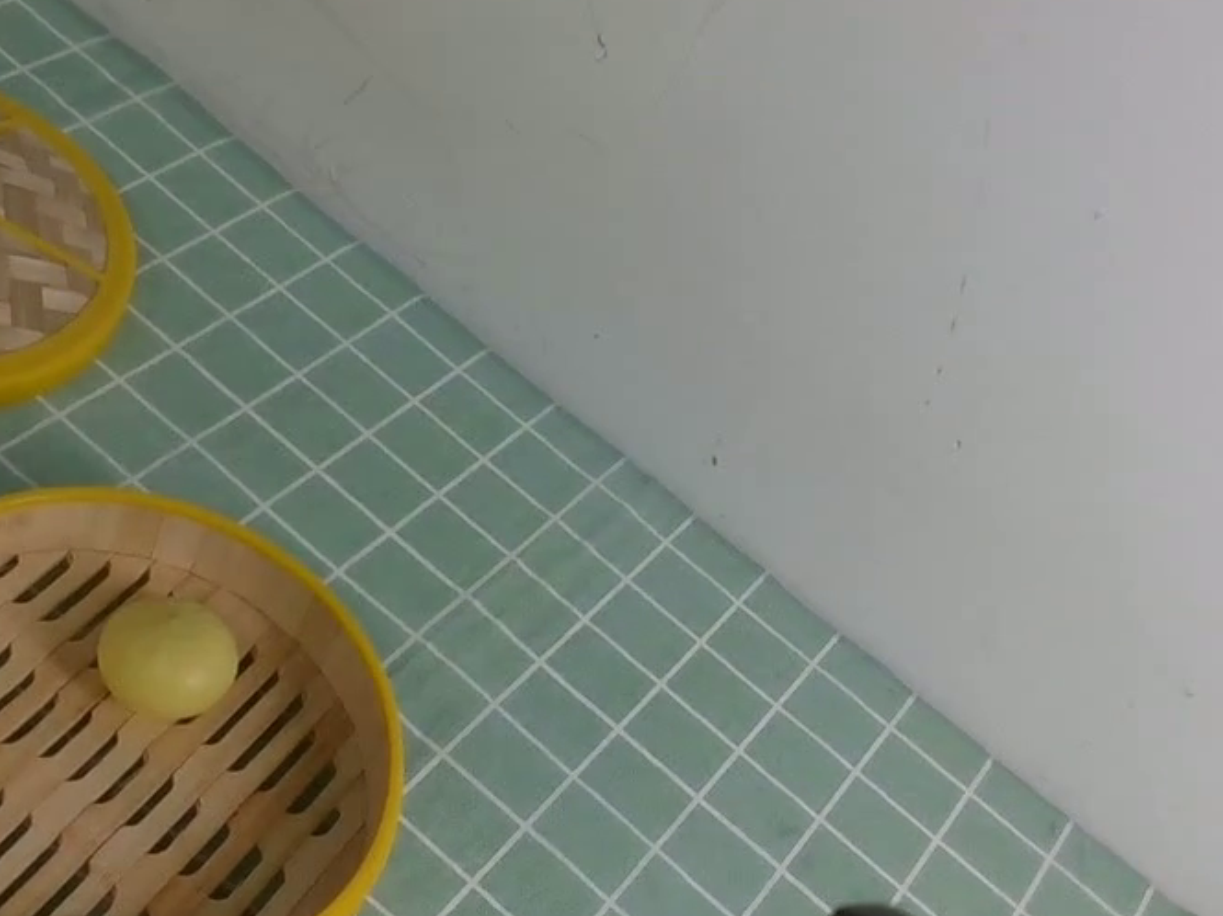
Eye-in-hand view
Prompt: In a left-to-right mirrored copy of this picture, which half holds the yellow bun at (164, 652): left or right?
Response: Right.

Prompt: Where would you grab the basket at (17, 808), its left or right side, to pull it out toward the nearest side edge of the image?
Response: Left.

